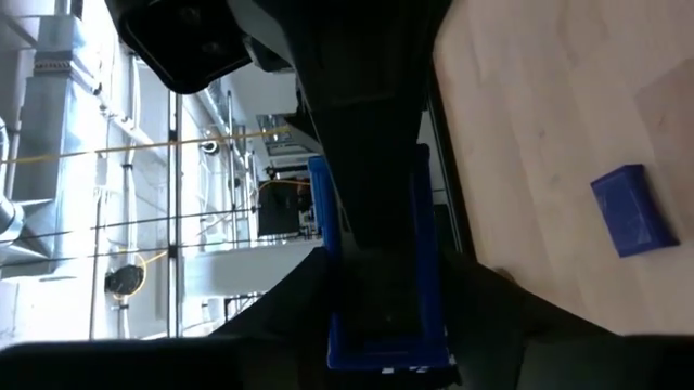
The arm's lateral step to align the jaws with the blue block at (x=637, y=225) is 19.1 cm right.
